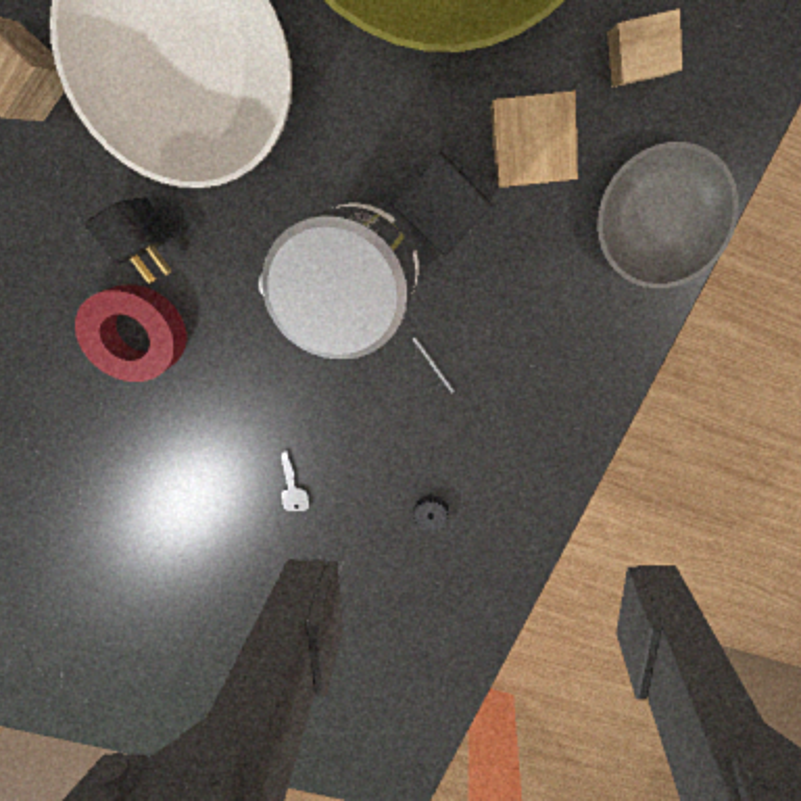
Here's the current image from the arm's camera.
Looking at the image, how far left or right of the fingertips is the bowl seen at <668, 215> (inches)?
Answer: 4.8 right
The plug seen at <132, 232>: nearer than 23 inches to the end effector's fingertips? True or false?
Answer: True
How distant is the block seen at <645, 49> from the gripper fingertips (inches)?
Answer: 11.8
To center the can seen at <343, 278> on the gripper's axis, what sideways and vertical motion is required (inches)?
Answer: 2.3 left and 1.8 up
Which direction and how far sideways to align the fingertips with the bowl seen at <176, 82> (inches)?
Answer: 6.7 left
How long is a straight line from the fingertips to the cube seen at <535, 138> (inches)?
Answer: 10.0
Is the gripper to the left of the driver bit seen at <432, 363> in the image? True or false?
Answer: False
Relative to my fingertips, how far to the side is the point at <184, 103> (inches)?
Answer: 6.6 left
